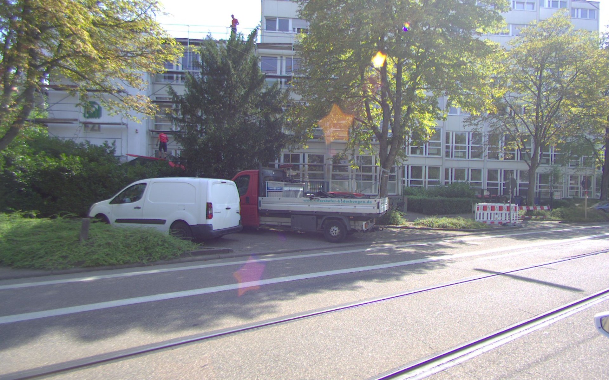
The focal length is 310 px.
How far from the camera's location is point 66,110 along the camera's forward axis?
20226mm

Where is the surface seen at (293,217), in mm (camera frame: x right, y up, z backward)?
(-420, -751, -9871)

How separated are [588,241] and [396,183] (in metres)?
14.2

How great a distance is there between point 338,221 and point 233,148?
6.42m

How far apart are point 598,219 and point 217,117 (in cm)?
2302

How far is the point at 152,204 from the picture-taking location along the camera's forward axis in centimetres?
839

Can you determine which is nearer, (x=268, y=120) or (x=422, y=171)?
(x=268, y=120)

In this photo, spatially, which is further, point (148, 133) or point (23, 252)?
point (148, 133)

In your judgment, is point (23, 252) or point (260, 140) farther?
point (260, 140)

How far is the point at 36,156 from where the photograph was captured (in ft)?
38.7

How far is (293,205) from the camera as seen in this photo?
9.79 meters

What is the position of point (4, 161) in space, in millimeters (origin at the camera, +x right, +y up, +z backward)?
(-11087, 1096, -11442)

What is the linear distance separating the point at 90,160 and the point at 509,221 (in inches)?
791

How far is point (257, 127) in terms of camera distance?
547 inches

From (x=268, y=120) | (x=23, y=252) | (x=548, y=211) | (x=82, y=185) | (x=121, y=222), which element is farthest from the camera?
(x=548, y=211)

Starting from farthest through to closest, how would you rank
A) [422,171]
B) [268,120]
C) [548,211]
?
1. [422,171]
2. [548,211]
3. [268,120]

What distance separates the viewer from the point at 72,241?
6.20 m

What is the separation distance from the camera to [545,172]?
1389 inches

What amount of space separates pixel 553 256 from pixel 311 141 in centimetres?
1763

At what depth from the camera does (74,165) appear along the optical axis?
1165 cm

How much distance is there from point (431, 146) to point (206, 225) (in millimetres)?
28610

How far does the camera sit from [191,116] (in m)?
14.2

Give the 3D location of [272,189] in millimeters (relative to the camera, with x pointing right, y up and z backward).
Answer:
(-1113, 92, -10162)
